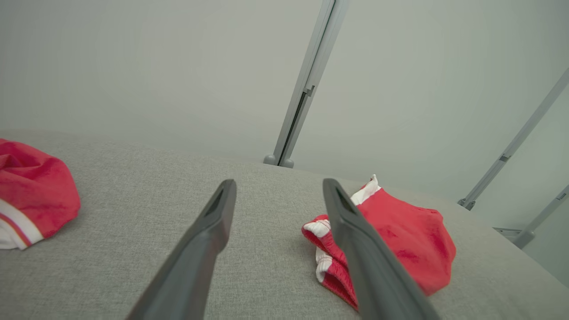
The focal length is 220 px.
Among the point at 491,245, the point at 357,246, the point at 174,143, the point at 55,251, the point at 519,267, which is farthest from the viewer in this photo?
the point at 174,143

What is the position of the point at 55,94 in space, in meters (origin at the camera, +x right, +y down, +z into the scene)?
(-0.591, -0.197, 0.528)

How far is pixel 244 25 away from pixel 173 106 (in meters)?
0.293

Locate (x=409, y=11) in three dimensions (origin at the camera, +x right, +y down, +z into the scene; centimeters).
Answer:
(36.2, -46.7, 61.6)

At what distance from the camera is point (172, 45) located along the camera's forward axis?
1.759 feet

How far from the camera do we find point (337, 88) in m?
0.687

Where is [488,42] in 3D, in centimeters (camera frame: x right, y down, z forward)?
(69.7, -44.4, 70.7)

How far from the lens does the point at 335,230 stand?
8.4cm

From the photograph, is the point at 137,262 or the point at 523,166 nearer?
the point at 137,262

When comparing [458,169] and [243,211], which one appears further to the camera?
[458,169]

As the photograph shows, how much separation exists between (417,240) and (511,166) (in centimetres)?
118.1

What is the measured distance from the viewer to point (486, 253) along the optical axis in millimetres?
394

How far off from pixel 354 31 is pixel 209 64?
1.373 ft

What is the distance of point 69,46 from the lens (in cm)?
48.5

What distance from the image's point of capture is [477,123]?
871 millimetres

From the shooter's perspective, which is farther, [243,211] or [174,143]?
[174,143]

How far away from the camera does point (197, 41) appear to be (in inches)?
21.45

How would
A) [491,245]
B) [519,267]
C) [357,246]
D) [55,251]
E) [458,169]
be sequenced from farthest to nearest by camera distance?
[458,169], [491,245], [519,267], [55,251], [357,246]

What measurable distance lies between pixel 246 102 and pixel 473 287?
63.7 centimetres

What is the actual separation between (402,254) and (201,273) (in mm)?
239

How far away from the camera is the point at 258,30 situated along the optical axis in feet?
1.851

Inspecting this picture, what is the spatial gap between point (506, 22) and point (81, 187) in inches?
46.87

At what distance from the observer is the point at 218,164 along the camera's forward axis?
366 mm
